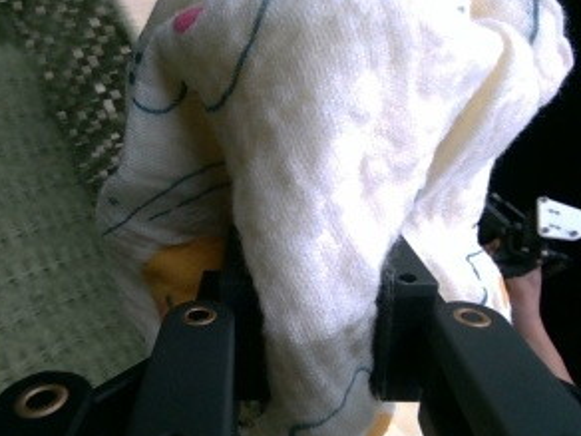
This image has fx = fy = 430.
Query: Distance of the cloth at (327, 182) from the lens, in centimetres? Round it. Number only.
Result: 7
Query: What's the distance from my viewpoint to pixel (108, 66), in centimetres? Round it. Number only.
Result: 24
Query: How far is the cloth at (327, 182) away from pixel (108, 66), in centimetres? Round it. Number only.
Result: 22
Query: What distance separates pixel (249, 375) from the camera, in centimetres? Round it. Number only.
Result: 8
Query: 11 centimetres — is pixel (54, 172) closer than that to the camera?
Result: no
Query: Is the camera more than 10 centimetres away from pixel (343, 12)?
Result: no
